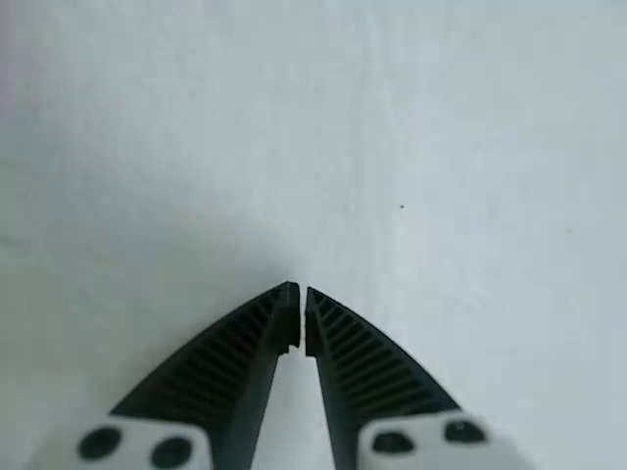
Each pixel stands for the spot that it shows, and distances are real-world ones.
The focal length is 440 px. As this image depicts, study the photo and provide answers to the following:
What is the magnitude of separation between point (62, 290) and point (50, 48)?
6.2 centimetres

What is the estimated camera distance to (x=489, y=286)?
0.435 feet

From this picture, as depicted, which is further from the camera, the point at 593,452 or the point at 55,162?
the point at 593,452

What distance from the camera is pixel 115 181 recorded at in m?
0.12

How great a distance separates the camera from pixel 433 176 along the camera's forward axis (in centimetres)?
12.8

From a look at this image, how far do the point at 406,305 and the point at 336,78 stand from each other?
6.7cm

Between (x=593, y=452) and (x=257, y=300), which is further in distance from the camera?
(x=593, y=452)

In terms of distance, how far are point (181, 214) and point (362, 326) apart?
5.6cm

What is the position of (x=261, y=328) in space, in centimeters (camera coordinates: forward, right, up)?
(10.7, -1.5, -2.3)

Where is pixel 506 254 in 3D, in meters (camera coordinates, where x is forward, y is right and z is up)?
(0.133, 0.055, -0.006)

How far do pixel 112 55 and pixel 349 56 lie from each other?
62mm

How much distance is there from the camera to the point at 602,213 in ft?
0.45

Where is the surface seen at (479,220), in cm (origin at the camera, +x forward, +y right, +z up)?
(13.1, 4.6, 0.4)

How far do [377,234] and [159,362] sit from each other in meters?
0.07

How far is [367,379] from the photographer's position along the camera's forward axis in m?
0.09

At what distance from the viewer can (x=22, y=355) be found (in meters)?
0.12

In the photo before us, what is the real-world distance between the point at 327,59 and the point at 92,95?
62 millimetres

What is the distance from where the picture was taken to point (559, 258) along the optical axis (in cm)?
13.5

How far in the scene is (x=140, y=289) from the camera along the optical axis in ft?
0.39

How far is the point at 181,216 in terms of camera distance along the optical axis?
11.9 cm
